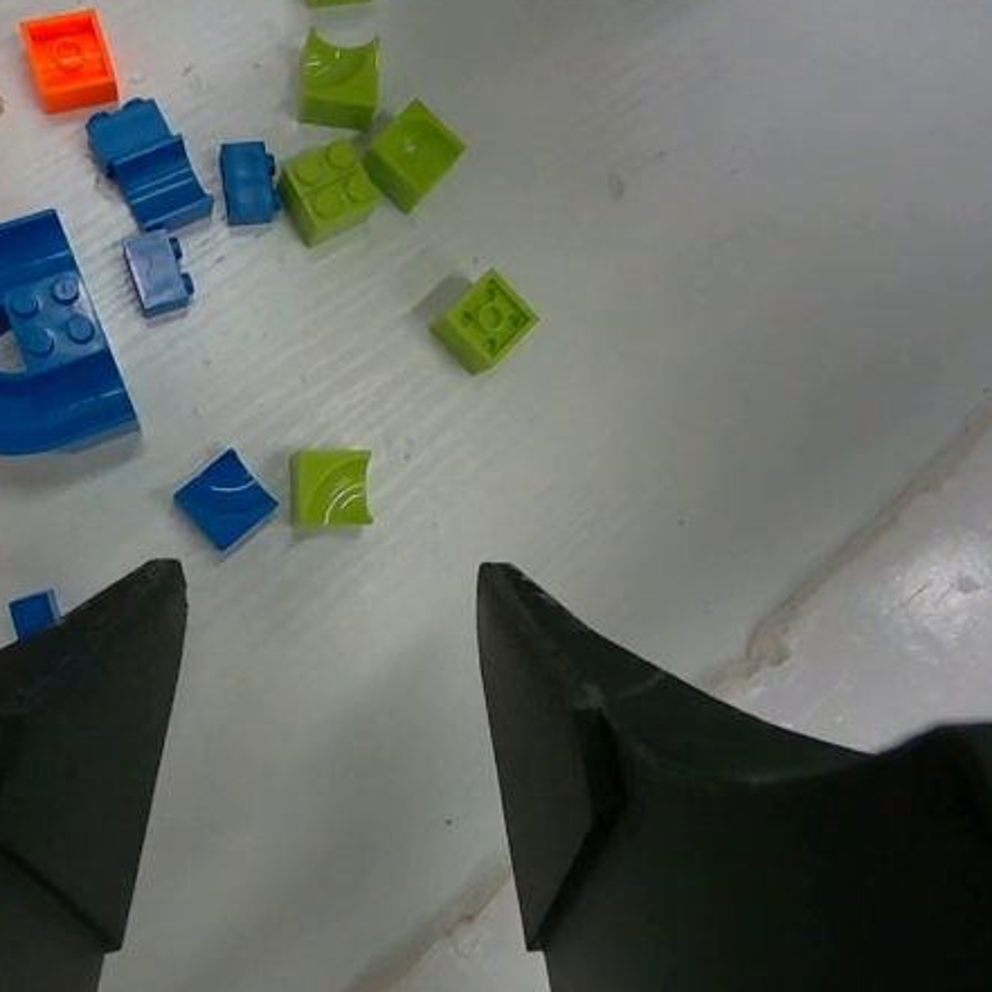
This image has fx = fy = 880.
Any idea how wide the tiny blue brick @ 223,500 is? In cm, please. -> around 1.5 cm
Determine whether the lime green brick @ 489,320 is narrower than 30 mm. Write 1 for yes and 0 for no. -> 1
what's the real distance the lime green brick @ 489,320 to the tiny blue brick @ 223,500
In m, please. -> around 0.071 m
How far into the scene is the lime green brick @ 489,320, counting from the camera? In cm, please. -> around 19.7 cm
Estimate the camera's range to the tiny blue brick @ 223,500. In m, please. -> around 0.186 m
